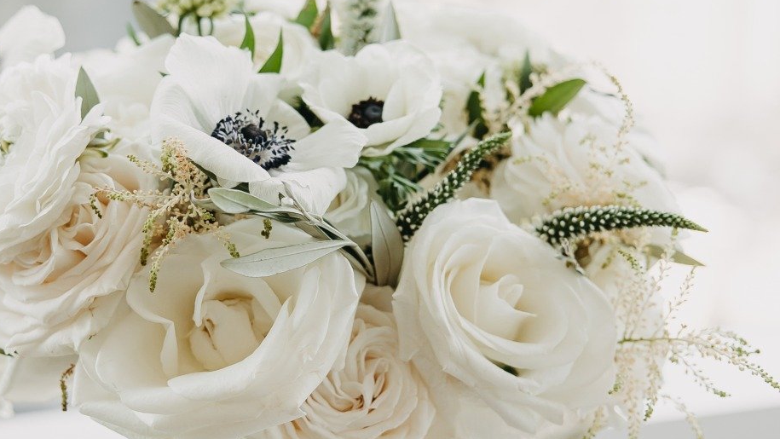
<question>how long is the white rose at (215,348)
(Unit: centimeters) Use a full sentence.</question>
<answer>A ruler laid along the white rose at (215,348) would read about 9.7 centimeters.</answer>
